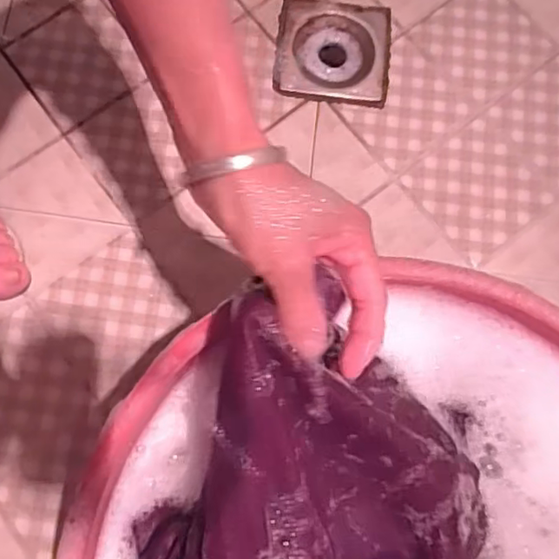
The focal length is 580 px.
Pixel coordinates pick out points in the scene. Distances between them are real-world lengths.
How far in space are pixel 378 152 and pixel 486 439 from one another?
261mm

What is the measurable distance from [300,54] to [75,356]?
350 millimetres

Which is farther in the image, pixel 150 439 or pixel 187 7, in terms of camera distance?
pixel 150 439

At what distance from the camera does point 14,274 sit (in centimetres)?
44.9

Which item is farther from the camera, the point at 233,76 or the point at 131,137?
the point at 131,137

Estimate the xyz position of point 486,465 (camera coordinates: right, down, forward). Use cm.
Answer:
(12.7, 11.5, 38.7)

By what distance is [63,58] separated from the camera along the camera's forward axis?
51.2 centimetres

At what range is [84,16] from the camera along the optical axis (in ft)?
1.69

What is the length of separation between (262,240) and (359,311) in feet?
0.23

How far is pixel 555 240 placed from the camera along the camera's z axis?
529 mm

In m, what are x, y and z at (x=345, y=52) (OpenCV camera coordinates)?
(0.063, -0.224, 0.557)

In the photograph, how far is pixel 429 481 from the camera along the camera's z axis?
0.32 m

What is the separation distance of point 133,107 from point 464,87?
1.017 ft

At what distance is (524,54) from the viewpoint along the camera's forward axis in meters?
0.56

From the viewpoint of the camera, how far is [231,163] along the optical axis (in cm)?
25.5

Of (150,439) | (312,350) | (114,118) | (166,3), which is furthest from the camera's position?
(114,118)

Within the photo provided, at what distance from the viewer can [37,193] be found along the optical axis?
0.49m

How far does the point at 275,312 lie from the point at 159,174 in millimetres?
270

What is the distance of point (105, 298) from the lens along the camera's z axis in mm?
483

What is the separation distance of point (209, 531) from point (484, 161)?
15.78 inches

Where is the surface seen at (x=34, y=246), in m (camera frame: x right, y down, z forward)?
(-0.214, -0.029, 0.484)

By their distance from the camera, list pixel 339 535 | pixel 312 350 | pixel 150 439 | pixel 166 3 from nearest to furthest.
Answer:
pixel 166 3
pixel 312 350
pixel 339 535
pixel 150 439
